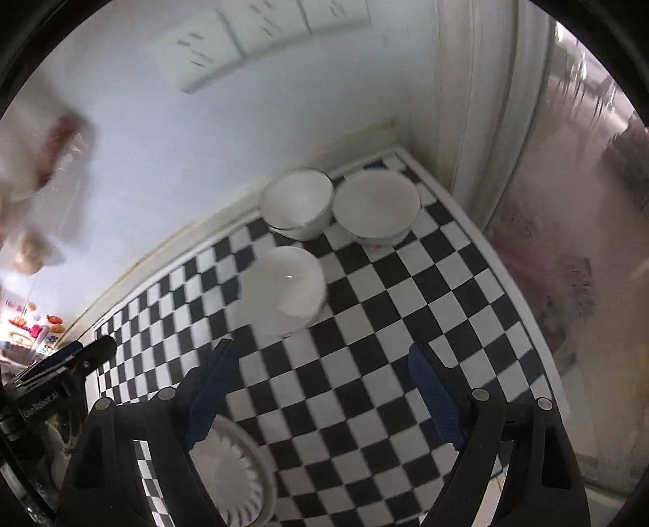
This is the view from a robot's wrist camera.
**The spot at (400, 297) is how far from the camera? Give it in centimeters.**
Maybe 33.4 cm.

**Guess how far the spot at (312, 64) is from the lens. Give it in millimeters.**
Somewhere near 252 mm.

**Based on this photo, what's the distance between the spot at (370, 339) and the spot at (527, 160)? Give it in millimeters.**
Estimated: 397 mm.

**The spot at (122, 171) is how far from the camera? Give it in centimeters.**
Somewhere near 25.6 cm.

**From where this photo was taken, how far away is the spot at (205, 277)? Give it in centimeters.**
Around 42.9 cm.

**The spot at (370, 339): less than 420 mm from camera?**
Yes

